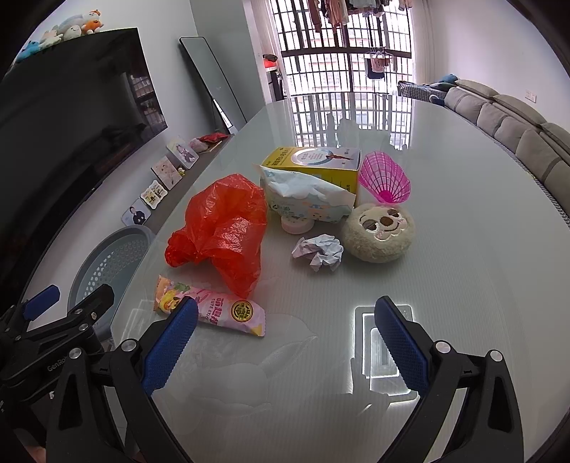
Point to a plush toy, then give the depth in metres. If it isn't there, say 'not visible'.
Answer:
(378, 232), 0.188 m
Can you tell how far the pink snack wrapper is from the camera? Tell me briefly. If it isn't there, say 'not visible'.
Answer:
Its depth is about 0.181 m.
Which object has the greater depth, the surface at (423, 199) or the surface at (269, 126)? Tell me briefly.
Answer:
The farther one is the surface at (269, 126).
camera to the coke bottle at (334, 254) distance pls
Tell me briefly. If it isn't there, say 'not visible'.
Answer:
not visible
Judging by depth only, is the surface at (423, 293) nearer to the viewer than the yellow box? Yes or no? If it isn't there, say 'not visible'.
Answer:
Yes
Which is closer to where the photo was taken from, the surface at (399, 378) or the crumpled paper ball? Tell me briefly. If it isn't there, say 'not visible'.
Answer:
Pretty sure it's the surface at (399, 378).
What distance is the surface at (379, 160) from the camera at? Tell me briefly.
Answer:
It's about 0.222 m away.
